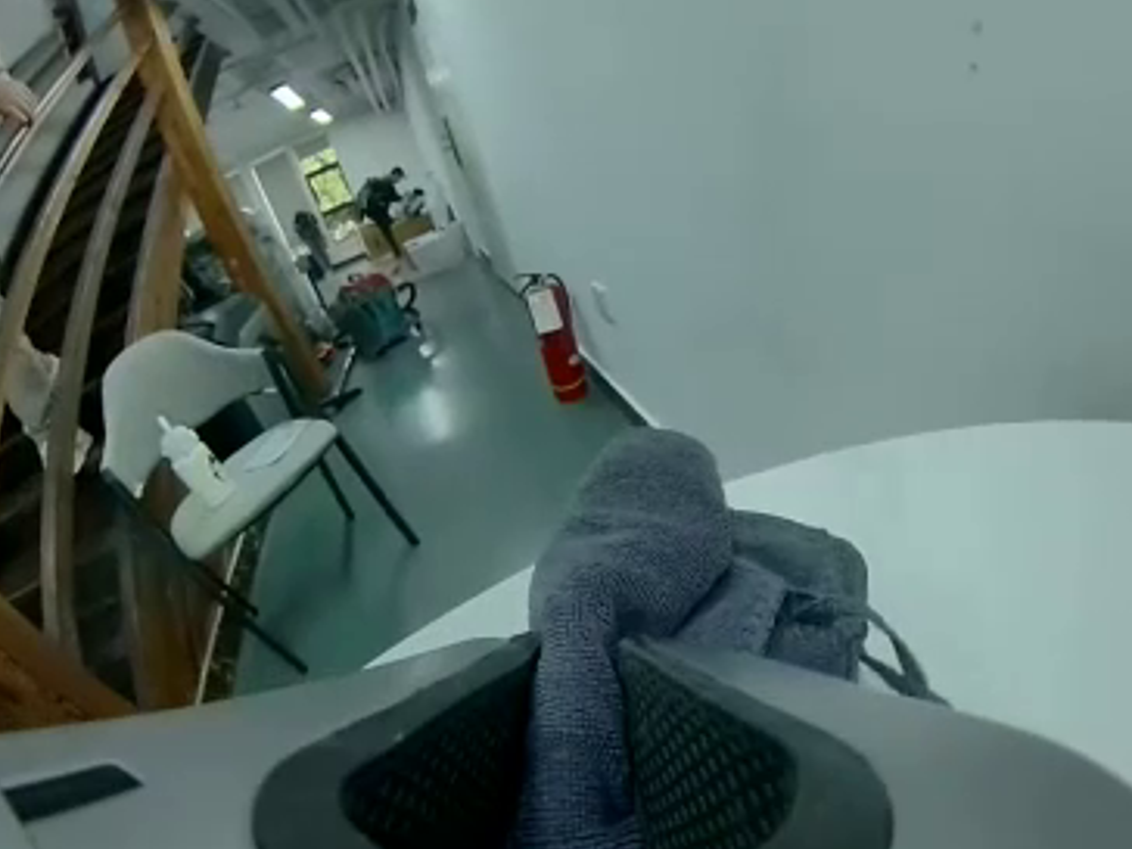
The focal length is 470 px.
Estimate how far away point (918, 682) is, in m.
0.094
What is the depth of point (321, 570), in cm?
134.6
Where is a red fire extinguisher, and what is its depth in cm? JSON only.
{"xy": [545, 300], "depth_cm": 151.3}
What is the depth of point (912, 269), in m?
0.349
